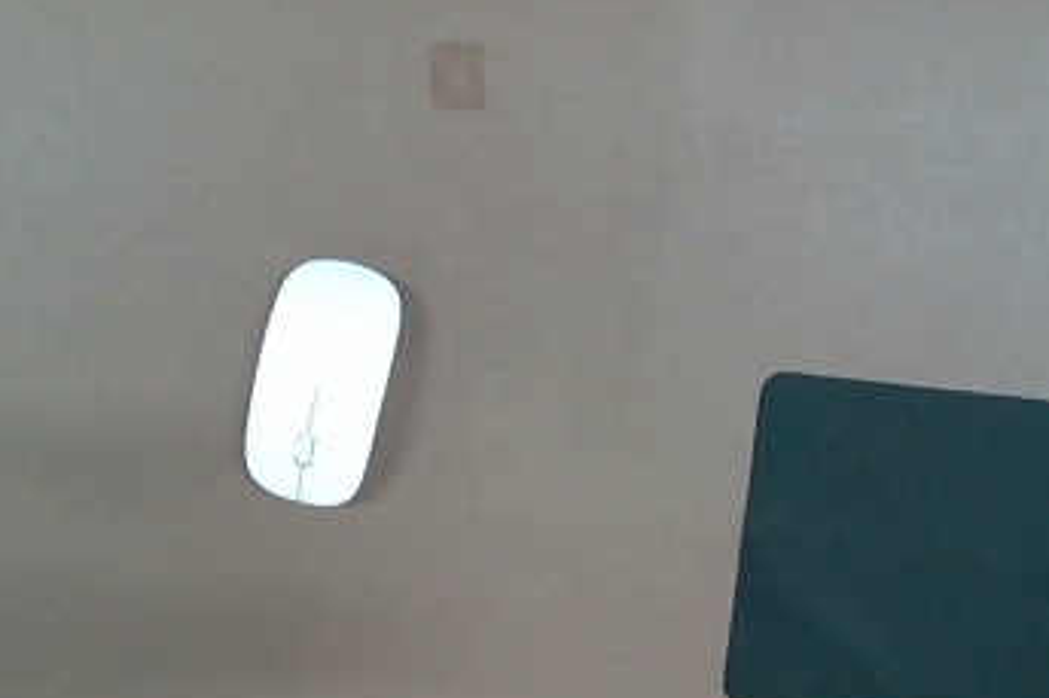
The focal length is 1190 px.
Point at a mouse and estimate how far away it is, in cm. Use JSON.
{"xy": [330, 336], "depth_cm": 53.2}
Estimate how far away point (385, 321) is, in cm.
53.2
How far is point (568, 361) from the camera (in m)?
0.549
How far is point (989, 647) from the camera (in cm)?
57.0
